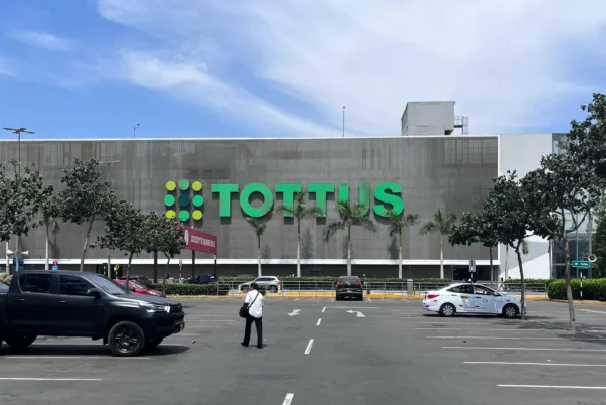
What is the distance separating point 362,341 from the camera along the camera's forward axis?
19.1 meters

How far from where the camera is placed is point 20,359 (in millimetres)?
15042

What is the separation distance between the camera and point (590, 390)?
11.6 meters

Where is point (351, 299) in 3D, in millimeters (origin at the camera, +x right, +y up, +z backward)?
(3361, -6687, -46678)

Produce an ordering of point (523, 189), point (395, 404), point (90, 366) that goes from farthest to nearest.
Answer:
point (523, 189), point (90, 366), point (395, 404)

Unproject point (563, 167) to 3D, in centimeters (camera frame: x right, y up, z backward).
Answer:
(902, 120, -2355)

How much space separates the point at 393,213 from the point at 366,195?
3574 millimetres

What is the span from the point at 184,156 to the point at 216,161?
348 cm

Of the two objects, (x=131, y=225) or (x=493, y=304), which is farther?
(x=131, y=225)

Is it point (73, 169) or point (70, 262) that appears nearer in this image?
point (73, 169)

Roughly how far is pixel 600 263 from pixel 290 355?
167ft

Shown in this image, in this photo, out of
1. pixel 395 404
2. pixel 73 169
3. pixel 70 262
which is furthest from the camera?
pixel 70 262

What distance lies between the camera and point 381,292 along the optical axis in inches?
2278

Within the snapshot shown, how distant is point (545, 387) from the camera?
11.8m

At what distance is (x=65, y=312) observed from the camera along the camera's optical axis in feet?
50.4

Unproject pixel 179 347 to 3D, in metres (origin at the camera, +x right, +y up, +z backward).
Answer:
(-3.18, -3.72, -17.46)

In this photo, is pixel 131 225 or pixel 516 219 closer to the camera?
pixel 516 219

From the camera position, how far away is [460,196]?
68.7 meters

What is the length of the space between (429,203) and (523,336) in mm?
48848

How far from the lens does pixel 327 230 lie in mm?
68750

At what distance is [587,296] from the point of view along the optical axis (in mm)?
47195

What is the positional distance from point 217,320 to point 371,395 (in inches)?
641

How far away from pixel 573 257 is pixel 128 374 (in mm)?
60723
